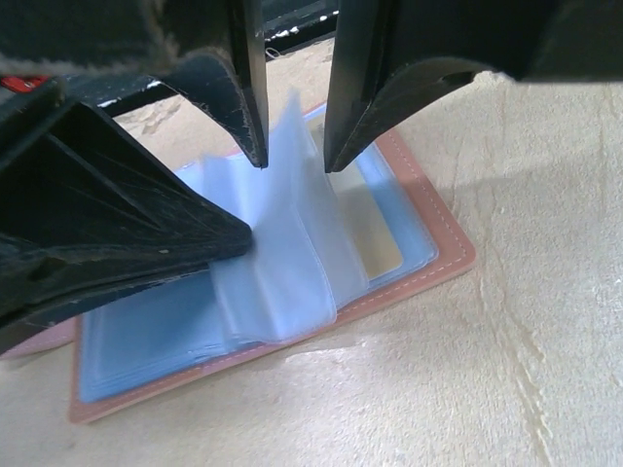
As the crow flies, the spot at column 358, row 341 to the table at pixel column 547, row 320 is 5 centimetres.
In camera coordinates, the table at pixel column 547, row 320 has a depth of 12 centimetres.
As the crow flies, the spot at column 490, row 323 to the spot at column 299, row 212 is 8 centimetres.
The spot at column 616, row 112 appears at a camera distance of 15 centimetres.
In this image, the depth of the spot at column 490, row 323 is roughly 13 centimetres.
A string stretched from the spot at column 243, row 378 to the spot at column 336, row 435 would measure 4 centimetres.
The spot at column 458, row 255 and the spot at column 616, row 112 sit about 8 centimetres from each other.
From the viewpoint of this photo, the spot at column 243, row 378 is 14 centimetres away.
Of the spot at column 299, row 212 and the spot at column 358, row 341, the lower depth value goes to the spot at column 358, row 341.
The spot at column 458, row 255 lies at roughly 14 centimetres from the camera.
